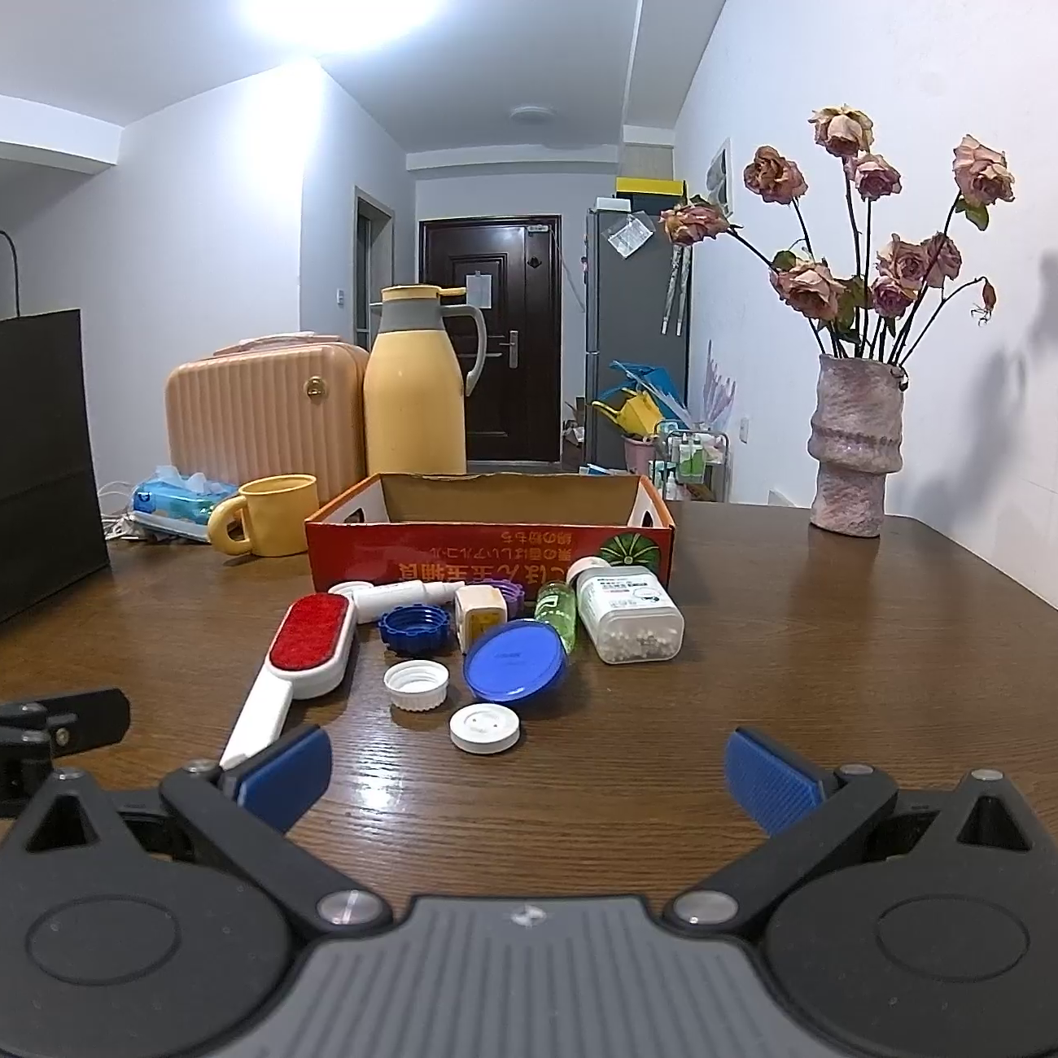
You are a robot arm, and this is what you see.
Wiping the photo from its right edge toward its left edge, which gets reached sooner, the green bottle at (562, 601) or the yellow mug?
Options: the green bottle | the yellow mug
the green bottle
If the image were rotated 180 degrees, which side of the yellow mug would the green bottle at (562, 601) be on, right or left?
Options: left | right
left
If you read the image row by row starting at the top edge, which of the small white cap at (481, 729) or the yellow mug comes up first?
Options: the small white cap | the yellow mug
the yellow mug
